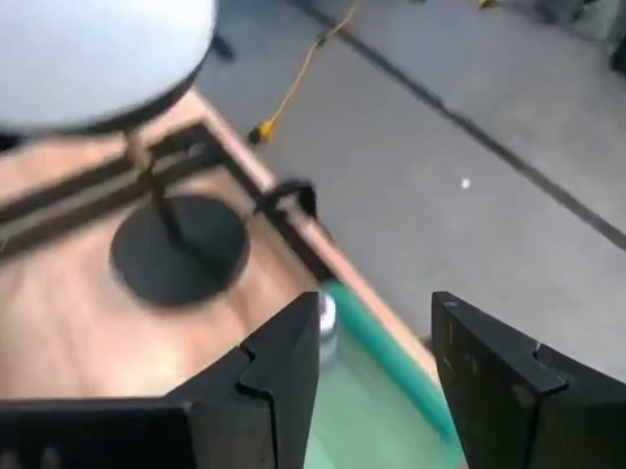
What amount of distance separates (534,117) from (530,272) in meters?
0.933

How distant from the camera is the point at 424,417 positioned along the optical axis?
0.398m

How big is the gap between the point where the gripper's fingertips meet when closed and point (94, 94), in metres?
0.237

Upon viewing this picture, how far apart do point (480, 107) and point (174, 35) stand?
6.710 feet

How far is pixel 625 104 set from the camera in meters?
2.069

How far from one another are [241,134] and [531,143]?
132.1 cm

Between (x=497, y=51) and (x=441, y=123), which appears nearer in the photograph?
(x=441, y=123)

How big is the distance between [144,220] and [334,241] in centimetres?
108.9

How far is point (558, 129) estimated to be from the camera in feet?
6.382

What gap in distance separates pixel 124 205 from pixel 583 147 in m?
2.023

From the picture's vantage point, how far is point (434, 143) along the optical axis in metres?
1.879

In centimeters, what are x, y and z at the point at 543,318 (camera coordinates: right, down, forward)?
(77.3, 28.2, 136.4)

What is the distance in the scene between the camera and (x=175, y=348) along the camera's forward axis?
0.444m

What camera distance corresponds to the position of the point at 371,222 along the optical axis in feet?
5.300

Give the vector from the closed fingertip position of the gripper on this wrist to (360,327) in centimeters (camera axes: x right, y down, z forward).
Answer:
(3.0, 7.4, 30.9)

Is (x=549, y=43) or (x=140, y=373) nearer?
(x=140, y=373)

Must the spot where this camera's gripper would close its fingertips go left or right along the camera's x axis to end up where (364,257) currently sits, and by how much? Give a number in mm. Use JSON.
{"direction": "right", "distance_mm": 171}

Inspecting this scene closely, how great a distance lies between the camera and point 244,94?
2.077m

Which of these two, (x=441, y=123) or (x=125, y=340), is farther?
(x=441, y=123)

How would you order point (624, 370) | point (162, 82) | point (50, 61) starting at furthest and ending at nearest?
point (624, 370) > point (162, 82) > point (50, 61)

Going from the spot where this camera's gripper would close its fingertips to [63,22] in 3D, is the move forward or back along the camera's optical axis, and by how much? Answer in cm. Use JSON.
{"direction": "forward", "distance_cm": 13.9}

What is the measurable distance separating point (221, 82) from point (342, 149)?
2.474 feet

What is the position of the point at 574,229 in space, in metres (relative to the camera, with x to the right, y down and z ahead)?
(1.027, -0.018, 1.588)

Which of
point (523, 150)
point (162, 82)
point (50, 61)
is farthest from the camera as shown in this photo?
point (523, 150)

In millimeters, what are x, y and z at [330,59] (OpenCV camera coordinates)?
(98, -943, 2266)

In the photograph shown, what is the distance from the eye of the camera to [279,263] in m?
0.504

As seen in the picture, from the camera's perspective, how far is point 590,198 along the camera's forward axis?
1.679 metres
